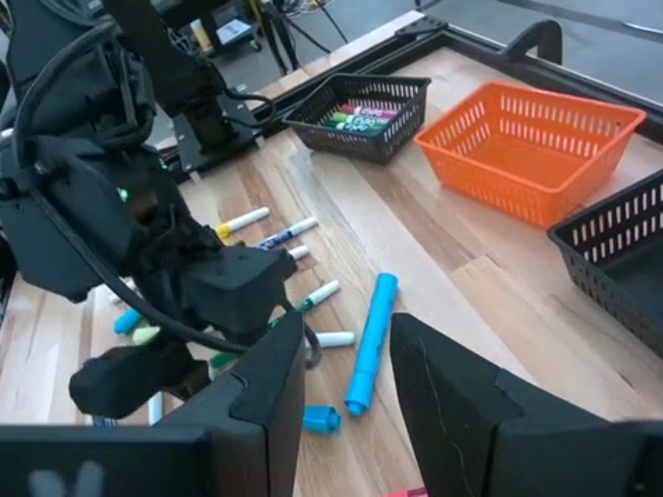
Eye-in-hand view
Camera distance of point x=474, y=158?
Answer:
47.2 centimeters.
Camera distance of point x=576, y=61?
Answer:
205.8 centimeters.
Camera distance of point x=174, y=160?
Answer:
68.0 centimeters.
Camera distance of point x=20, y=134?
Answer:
20.2 centimeters.
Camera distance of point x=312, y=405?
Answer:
33.0 centimeters.
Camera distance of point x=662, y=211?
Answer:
33.7 centimeters.
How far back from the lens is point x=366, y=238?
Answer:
44.8 centimeters.
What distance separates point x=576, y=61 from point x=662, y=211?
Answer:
208.3 centimeters.
